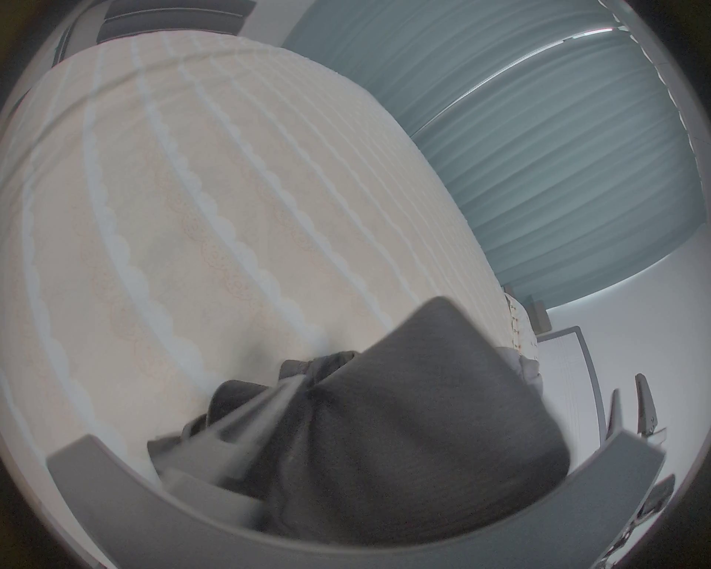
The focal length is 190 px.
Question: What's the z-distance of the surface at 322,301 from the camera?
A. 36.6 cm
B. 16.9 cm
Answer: B.

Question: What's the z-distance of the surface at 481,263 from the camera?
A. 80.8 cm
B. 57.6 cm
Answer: A.

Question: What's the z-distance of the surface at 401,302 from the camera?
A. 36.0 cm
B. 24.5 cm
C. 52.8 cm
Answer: B.

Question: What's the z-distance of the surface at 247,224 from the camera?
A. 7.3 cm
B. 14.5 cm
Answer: B.

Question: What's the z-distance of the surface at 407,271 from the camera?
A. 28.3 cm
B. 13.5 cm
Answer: A.

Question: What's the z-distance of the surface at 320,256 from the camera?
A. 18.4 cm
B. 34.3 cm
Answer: A.

